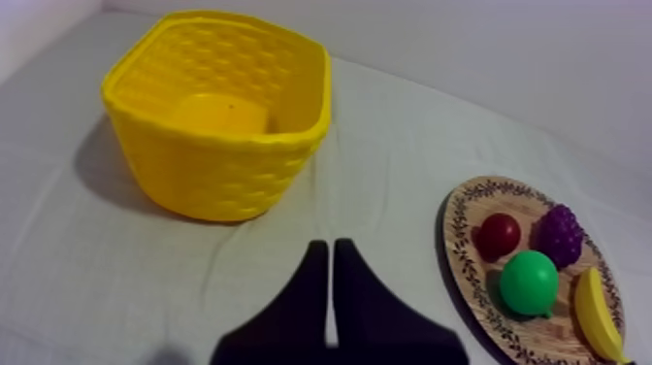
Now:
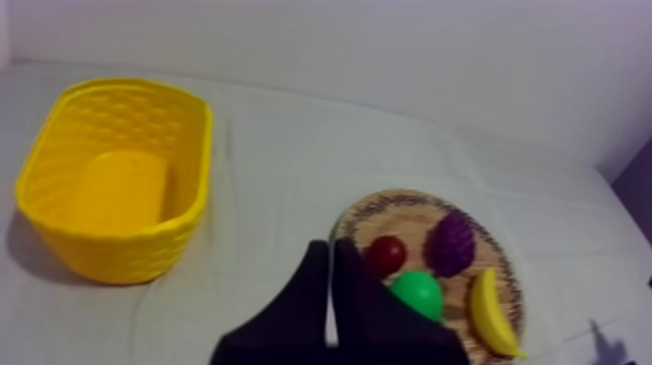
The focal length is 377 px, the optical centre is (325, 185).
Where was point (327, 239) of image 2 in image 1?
[434, 215]
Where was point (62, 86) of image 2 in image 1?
hidden
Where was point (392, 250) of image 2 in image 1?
[507, 229]
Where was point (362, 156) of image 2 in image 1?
[466, 144]
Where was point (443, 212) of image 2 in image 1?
[547, 207]
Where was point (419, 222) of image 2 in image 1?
[524, 213]
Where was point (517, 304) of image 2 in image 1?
[617, 311]
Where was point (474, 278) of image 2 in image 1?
[578, 277]
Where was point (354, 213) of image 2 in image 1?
[464, 191]
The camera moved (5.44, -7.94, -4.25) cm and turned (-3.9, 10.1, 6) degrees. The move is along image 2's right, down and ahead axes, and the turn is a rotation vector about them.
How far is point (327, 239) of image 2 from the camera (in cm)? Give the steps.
In image 1: (434, 215)
Lens distortion: small
With the camera's turn undone = (434, 215) rotated by (3.9, -10.1, -6) degrees = (366, 181)
Shift in y = 181 − 239 = -58 px
Pixels from centre = 181 − 185 = -4 px
Depth = (focal length × move down − pixels from centre × move ahead) ÷ shift = (377 × (-7.94) − (-4) × (-4.25)) ÷ (-58) = (-2993.38 − 17) ÷ (-58) = -3010.38 ÷ (-58) = 51.9 cm
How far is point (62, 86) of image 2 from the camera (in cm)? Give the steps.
In image 1: hidden, so can't triangulate
Depth ≈ 52.5 cm
